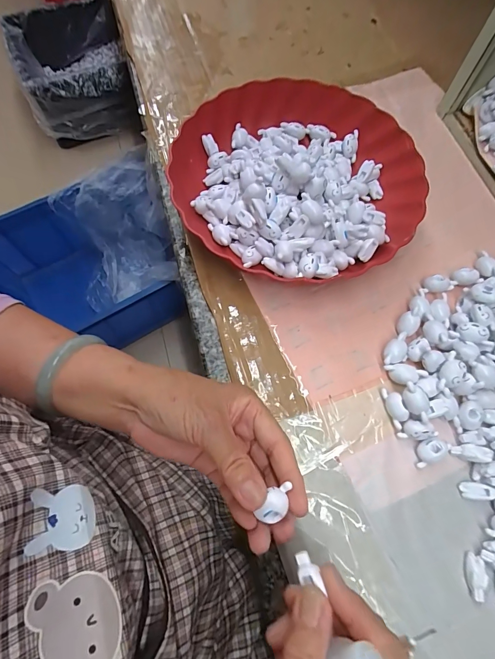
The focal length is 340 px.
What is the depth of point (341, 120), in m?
0.322
